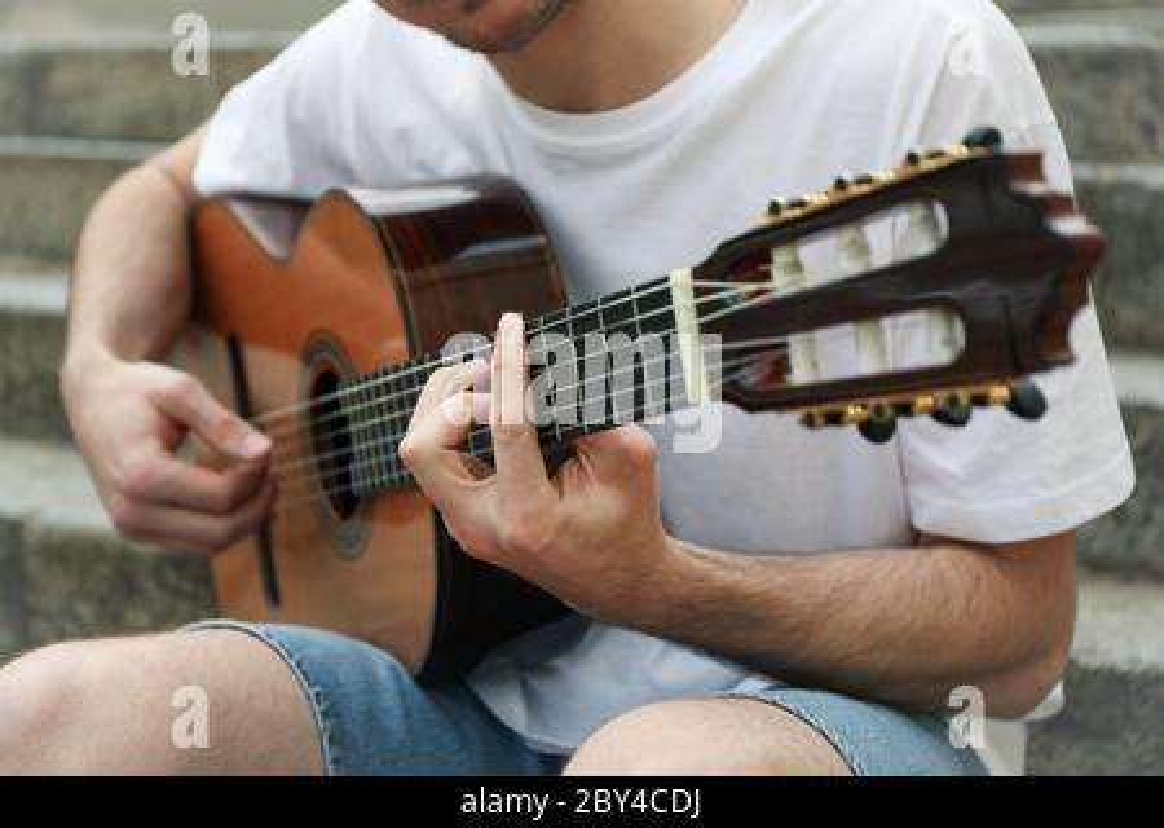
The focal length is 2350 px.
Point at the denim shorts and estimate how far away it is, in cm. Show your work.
Location: (482, 746)
Edge pixels: (195, 630), (979, 762)
Span in the image = √((979 − 195)² + (762 − 630)²) = 795 px
Actual span ≈ 41.1 cm
Depth = focal length × actual span / span in the image = 2350 × 41.1 / 795 = 121.5 cm
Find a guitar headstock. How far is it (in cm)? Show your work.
Location: (906, 291)
Edge pixels: (704, 332), (1103, 244)
Span in the image = √((1103 − 704)² + (332 − 244)²) = 409 px
Actual span ≈ 15.5 cm
Depth = focal length × actual span / span in the image = 2350 × 15.5 / 409 = 89.1 cm
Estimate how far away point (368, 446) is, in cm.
123.5
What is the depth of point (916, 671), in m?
1.10
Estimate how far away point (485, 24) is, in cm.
113.4
